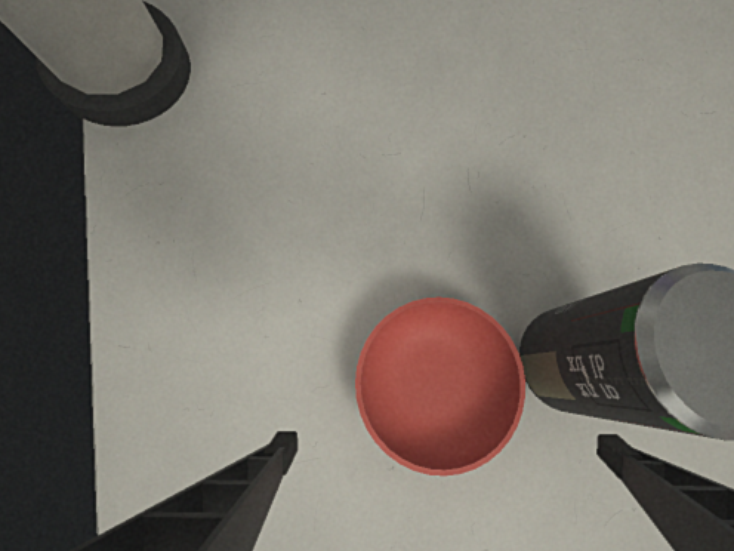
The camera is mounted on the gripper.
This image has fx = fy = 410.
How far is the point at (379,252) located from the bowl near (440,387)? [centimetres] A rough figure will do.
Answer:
Roughly 9 centimetres.
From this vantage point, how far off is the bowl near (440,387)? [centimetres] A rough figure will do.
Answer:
Roughly 25 centimetres.
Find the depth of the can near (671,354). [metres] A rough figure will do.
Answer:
Roughly 0.14 metres.
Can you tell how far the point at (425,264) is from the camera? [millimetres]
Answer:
Roughly 275 millimetres.
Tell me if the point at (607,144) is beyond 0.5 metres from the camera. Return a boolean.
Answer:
False
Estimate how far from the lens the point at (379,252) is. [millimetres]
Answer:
Roughly 276 millimetres.
